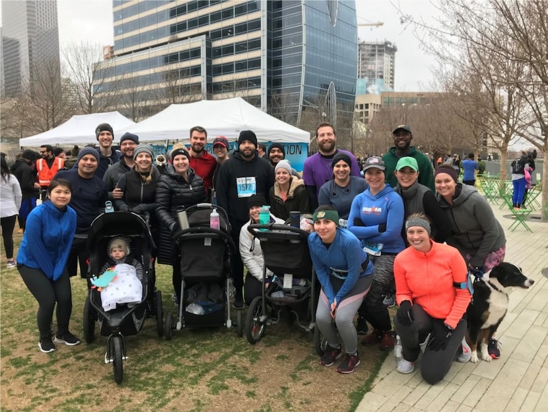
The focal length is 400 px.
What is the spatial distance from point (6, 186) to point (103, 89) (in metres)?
21.8

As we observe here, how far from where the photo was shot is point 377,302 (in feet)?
12.2

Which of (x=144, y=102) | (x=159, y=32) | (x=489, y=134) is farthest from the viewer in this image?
(x=159, y=32)

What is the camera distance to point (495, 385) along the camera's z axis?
321cm

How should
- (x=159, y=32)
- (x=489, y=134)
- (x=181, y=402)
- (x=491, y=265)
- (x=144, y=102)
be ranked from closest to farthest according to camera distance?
(x=181, y=402)
(x=491, y=265)
(x=489, y=134)
(x=144, y=102)
(x=159, y=32)

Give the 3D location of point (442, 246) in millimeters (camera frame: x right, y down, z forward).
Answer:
(1406, 336, 3299)

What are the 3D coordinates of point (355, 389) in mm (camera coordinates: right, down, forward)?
(661, 1487, 3207)

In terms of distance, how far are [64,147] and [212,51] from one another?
176 ft

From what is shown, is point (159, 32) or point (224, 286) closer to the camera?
point (224, 286)

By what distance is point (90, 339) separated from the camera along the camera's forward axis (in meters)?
4.00

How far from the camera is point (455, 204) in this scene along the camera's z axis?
11.9 ft

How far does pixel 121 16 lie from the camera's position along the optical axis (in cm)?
7794

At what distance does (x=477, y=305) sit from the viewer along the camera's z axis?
354cm

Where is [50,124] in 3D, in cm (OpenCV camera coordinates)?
(-1217, -442, 2155)

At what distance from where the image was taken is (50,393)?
318 cm

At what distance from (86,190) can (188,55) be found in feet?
225

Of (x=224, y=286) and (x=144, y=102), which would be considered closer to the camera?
(x=224, y=286)

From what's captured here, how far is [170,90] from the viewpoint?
2670 cm

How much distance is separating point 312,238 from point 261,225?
1.76ft

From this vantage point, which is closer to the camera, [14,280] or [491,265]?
[491,265]

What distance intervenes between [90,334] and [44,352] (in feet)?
1.41

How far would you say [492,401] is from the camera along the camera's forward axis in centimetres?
301

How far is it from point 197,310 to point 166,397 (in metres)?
1.02
